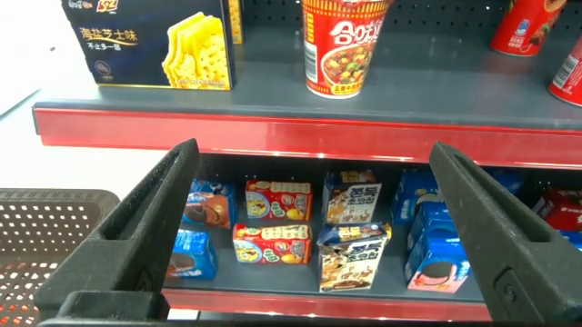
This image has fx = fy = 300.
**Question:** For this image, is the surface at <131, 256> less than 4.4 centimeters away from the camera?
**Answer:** nope

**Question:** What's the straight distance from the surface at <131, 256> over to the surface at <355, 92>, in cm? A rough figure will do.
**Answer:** about 31 centimeters

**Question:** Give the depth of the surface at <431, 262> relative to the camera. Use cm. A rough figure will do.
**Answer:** about 54 centimeters

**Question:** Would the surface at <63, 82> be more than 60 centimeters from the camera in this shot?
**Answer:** nope

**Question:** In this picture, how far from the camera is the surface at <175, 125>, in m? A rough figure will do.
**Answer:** about 0.32 meters

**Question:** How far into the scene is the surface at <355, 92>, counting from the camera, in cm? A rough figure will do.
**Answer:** about 34 centimeters

